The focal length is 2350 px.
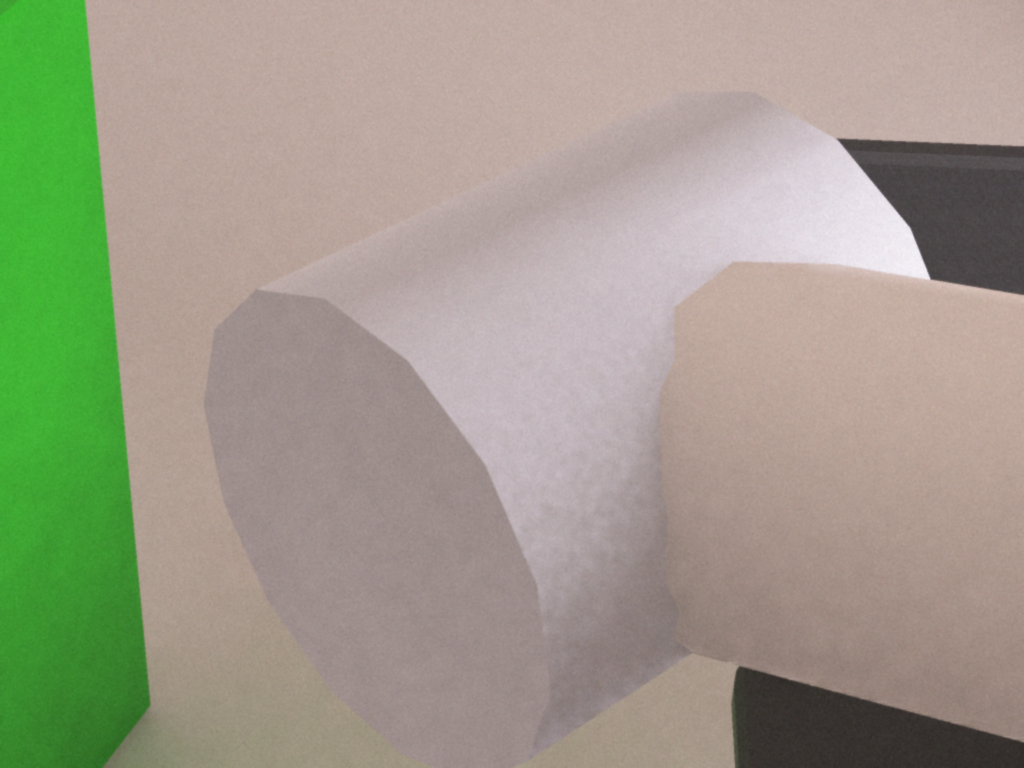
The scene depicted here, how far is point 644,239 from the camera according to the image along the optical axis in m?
0.44

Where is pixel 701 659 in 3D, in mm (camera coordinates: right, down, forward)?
(176, 256, 2178)

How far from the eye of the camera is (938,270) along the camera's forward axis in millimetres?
1339

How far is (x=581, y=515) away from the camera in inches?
16.42

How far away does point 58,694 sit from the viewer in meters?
1.93

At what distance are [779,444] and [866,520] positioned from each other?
2.1 centimetres

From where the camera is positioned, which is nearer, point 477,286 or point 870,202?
point 477,286

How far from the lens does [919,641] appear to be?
409 millimetres

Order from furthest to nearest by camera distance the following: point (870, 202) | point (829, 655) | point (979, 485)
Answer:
point (870, 202)
point (829, 655)
point (979, 485)

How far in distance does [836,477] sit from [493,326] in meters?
0.07

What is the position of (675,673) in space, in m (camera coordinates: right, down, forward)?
(0.151, 0.267, 2.163)

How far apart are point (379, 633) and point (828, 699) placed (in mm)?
1081

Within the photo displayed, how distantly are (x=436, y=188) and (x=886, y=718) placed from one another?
1.39 m

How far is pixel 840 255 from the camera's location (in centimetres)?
45.8

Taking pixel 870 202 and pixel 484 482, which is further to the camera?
pixel 870 202

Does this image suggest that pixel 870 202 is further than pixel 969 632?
Yes

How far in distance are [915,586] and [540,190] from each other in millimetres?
110

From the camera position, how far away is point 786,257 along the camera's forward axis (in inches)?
17.84

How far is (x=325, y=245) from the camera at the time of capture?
105.44 inches

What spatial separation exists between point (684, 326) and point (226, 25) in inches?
106.04

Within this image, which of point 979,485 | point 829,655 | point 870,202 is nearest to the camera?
point 979,485

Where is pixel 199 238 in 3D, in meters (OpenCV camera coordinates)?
(-0.357, -0.166, 2.681)

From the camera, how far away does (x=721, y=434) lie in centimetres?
42.3
